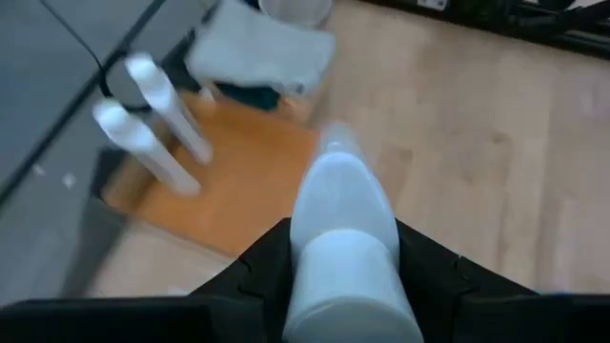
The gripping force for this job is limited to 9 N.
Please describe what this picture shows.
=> A blurry view from above shows a white, rounded object held between black gripper jaws over a light wooden surface, with an orange-brown tray and other items nearby.
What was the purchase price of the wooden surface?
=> The price cannot be determined from the photograph.
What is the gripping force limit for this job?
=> The gripping force limit is 9 N.
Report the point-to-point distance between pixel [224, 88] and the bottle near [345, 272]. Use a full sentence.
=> The segment joining pixel [224, 88] and the bottle near [345, 272] has a length of 413mm.
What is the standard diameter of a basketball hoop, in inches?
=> 18 inches.
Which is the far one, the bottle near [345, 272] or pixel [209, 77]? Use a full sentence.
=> As for the bottle near [345, 272] and pixel [209, 77], the farther away is pixel [209, 77].
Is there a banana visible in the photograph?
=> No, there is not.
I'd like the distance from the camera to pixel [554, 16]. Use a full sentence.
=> Relative to the camera, pixel [554, 16] sits at a depth of 527mm.
